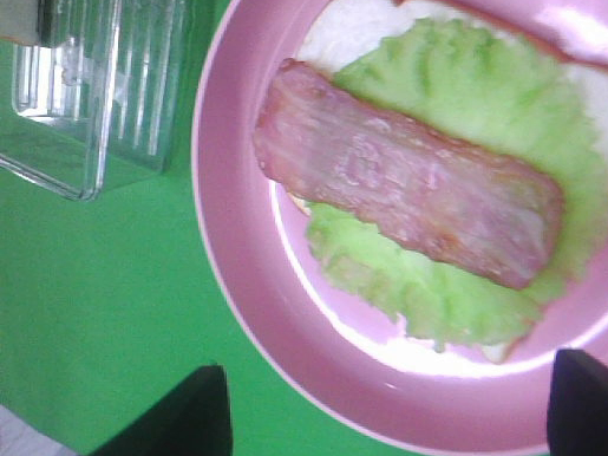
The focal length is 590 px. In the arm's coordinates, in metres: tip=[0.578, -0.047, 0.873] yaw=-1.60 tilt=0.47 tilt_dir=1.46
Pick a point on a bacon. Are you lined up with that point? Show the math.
Bacon: at (407, 186)
Where the gripper would land: (499, 256)
Offset right in the picture ≈ -0.036 m
Offset up in the picture ≈ 0.020 m
Picture right, in the arm's axes = (cos(yaw), sin(yaw)) = (cos(-1.60), sin(-1.60)) = (-0.029, -1.000)
Picture up, in the arm's axes = (-sin(yaw), cos(yaw)) = (1.000, -0.029)
Move = offset right * picture right + offset up * picture up = -0.036 * (-0.029, -1.000) + 0.020 * (1.000, -0.029) = (0.021, 0.035) m
New position = tip + move = (0.578, -0.047) + (0.021, 0.035) = (0.599, -0.012) m
Length of the move = sqrt(0.021^2 + 0.035^2) = 0.041 m
Lined up (within 0.02 m)? 0.041 >= 0.02, so no
